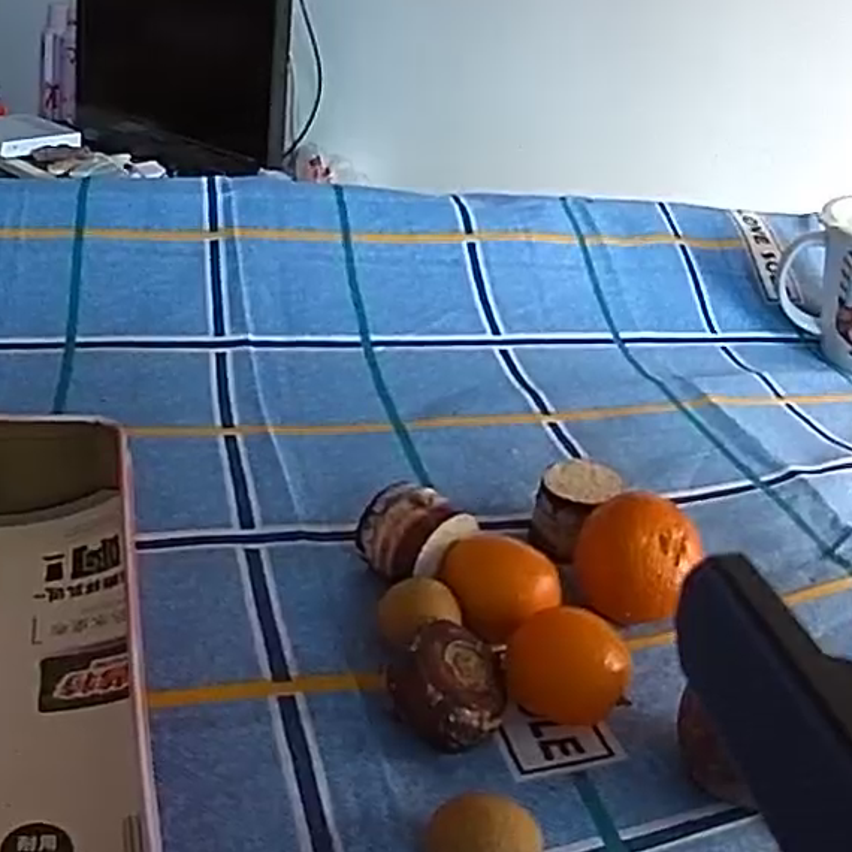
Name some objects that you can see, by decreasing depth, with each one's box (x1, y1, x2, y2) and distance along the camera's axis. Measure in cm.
1. dark brown round snack: [529, 459, 625, 565], 32.6 cm
2. dark brown round snack: [356, 481, 477, 581], 30.1 cm
3. orange fruit: [572, 490, 703, 625], 28.4 cm
4. orange fruit: [436, 534, 562, 644], 27.9 cm
5. orange fruit: [505, 605, 632, 726], 24.3 cm
6. dark brown round snack: [386, 620, 508, 752], 23.5 cm
7. dark brown round snack: [676, 688, 755, 809], 21.1 cm

